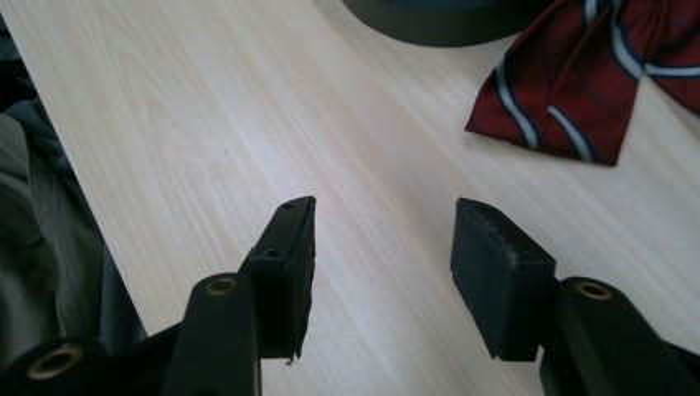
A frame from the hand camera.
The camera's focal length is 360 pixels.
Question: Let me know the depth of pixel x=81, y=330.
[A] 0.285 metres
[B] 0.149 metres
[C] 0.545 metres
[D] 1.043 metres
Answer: A

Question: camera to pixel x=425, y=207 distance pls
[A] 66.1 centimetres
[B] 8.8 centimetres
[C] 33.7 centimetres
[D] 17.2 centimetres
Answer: D

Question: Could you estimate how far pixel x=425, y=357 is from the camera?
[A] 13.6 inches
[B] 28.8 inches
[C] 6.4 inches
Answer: C

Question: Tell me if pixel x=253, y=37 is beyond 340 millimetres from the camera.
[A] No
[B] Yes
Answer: A

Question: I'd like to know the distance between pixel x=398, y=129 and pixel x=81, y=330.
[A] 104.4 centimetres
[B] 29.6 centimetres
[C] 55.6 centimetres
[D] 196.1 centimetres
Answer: B

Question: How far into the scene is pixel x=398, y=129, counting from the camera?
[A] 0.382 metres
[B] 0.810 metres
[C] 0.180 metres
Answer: C

